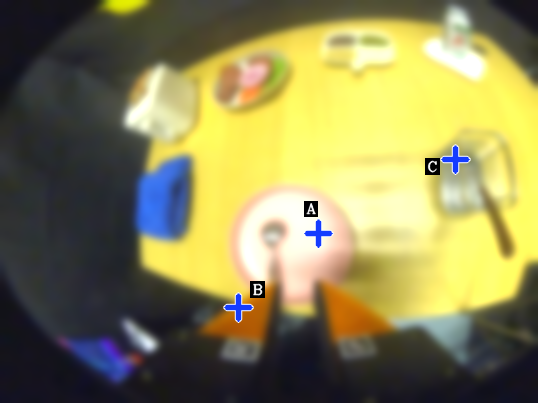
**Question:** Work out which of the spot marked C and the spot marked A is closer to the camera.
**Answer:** the spot marked C

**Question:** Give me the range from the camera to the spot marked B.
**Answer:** roughly 10.6 centimetres

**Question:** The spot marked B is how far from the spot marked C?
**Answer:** roughly 28.7 centimetres

